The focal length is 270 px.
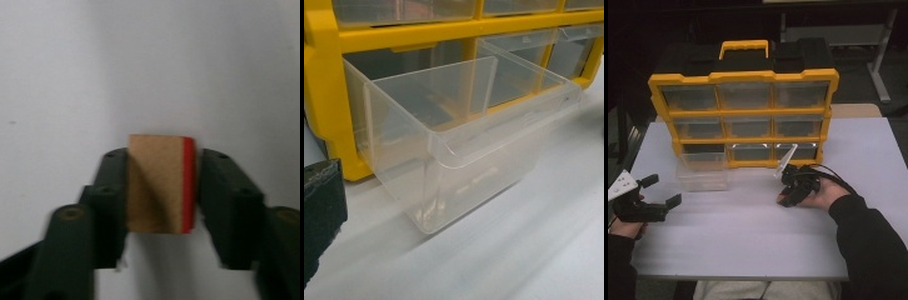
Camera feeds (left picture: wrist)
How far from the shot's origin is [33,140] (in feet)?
0.384

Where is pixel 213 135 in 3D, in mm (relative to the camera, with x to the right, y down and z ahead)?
(26, -6, 115)

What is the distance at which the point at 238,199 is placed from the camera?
0.067 meters

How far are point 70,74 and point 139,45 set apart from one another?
3.3 cm

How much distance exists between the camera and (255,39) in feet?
0.397

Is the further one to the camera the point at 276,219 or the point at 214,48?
the point at 214,48

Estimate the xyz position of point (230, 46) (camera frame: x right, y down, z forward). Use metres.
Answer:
(0.035, -0.045, 0.121)

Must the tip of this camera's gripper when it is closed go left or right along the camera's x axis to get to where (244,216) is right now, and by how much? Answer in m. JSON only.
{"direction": "right", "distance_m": 0.020}

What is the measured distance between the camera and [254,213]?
68 millimetres

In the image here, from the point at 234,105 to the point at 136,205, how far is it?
0.209ft

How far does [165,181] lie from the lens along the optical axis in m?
0.082

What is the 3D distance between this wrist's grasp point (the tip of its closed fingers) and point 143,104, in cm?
2.8

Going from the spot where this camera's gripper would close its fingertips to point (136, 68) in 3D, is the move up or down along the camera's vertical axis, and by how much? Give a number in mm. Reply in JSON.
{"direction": "up", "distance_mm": 43}

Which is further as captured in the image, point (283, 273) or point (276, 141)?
point (276, 141)

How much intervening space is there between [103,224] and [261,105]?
0.281 feet

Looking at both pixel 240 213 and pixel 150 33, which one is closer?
pixel 240 213

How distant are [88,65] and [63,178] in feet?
0.168

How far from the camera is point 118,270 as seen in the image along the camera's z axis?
0.109m

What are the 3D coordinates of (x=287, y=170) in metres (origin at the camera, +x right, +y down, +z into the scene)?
(0.056, 0.008, 0.113)

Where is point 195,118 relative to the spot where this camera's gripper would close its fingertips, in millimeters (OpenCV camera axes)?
(16, -20, 4)

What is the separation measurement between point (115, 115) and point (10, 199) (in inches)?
2.29

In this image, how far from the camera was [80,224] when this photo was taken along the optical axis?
0.061 metres

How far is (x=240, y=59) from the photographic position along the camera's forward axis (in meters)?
0.120

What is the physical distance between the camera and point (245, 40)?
12.1 cm
